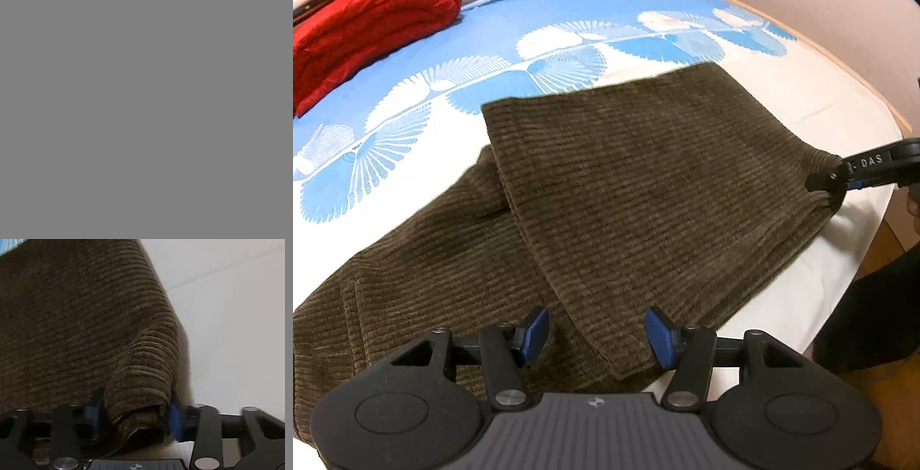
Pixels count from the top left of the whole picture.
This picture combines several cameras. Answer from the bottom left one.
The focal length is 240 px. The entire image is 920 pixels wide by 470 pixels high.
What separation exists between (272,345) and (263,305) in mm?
49

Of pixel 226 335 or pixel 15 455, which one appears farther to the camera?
pixel 226 335

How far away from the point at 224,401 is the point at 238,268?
0.165 metres

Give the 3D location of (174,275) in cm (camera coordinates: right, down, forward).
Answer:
(3.9, -9.8, 28.4)

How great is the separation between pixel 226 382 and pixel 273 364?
0.176 feet

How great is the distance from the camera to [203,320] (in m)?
0.252

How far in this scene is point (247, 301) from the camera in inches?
9.80

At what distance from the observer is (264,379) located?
215 millimetres

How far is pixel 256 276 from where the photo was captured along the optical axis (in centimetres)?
25.8

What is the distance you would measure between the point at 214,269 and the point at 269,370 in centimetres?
13.9

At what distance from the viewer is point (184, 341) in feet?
0.817

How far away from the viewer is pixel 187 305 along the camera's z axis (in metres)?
0.263

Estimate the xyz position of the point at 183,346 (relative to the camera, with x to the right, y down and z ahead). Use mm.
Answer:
(43, -8, 247)

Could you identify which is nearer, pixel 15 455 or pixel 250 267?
pixel 15 455

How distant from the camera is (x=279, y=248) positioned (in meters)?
0.265

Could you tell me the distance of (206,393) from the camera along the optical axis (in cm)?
22.4

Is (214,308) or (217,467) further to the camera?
(214,308)

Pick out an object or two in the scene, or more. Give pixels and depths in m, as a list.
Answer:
- bed [284,277]: 0.248 m
